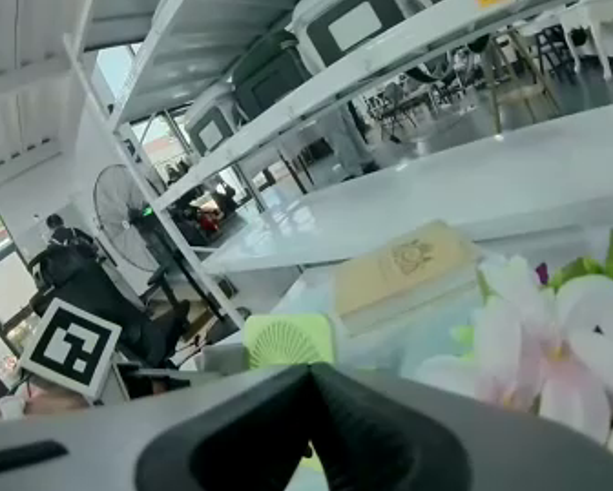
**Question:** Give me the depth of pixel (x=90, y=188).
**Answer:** 316.2 centimetres

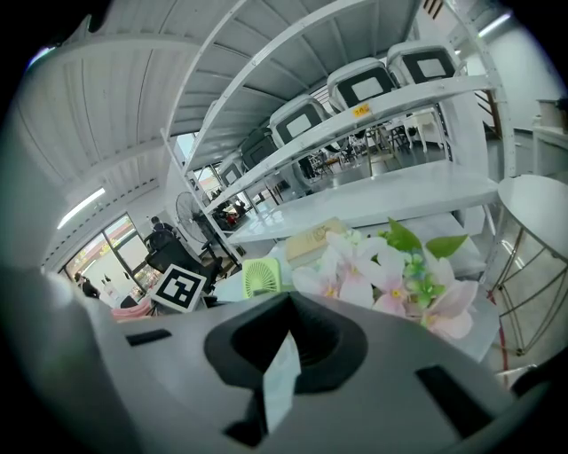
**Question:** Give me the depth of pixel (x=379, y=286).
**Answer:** 8.2 centimetres

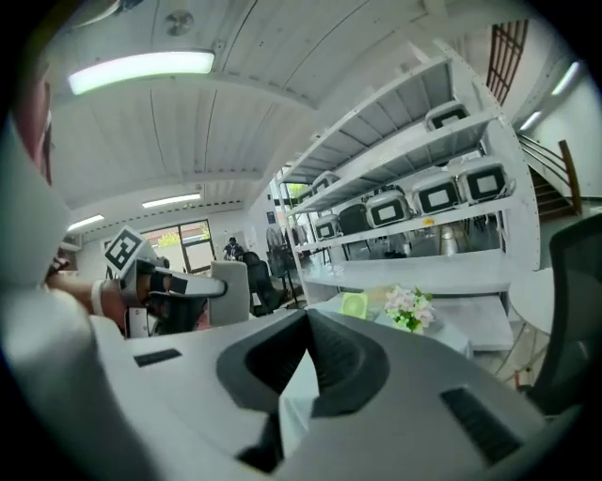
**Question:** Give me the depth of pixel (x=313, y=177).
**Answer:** 180.6 centimetres

